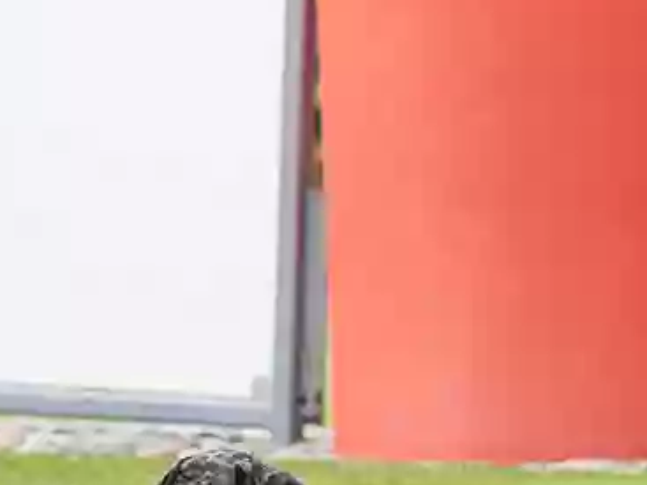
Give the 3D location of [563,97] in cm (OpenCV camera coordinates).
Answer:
(62, -38, 920)

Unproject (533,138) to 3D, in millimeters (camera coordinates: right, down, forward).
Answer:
(546, -271, 9222)

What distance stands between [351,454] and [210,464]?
466 cm

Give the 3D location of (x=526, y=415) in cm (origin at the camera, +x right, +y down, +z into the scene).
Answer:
(54, 46, 935)

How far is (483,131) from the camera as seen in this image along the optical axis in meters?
9.24

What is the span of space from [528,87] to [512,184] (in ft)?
0.85

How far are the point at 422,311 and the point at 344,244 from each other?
1.02ft

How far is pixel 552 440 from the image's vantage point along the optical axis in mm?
9347

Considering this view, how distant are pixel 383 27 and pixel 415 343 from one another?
84 cm

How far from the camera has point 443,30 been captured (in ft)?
30.4

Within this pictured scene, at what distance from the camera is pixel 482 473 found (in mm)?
9108

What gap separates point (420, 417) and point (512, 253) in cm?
52

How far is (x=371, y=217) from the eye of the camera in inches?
372

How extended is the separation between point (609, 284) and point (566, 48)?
24.8 inches

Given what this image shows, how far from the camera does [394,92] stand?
933 centimetres

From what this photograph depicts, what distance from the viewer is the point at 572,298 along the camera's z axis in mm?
9282

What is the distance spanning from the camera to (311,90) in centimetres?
982

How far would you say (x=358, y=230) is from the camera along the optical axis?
31.1 feet
